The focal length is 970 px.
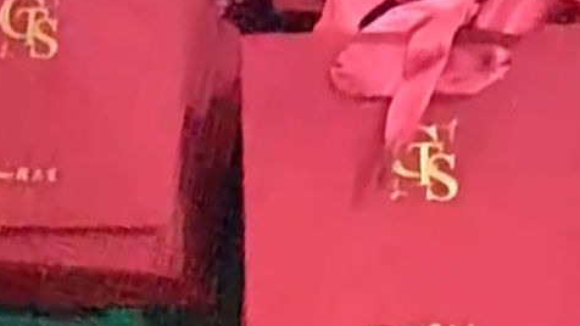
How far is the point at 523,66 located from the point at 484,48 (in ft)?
0.054

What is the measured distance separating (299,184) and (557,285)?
10.7 cm

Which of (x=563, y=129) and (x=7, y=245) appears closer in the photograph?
(x=563, y=129)

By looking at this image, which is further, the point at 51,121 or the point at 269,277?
the point at 51,121

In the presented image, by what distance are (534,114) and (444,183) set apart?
0.142ft

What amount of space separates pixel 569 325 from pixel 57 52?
0.240m

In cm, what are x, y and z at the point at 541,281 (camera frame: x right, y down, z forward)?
(9.7, 4.6, 37.4)

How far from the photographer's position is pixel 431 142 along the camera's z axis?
0.377 m

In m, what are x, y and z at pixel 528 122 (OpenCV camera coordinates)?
(0.092, -0.016, 0.372)

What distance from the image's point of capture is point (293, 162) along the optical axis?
382mm

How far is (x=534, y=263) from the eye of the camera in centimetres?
37.5

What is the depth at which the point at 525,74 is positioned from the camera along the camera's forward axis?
1.211 feet

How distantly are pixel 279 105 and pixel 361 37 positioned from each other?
0.041 metres

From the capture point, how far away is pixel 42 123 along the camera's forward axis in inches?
16.70

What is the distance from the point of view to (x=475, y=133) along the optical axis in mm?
375

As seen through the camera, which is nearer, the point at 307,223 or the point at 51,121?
the point at 307,223

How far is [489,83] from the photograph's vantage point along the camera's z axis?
0.371m

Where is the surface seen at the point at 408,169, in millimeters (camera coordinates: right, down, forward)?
(47, 3, 380)

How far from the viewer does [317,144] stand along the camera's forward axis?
381 millimetres

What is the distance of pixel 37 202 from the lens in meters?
0.432

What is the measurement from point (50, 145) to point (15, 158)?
16mm
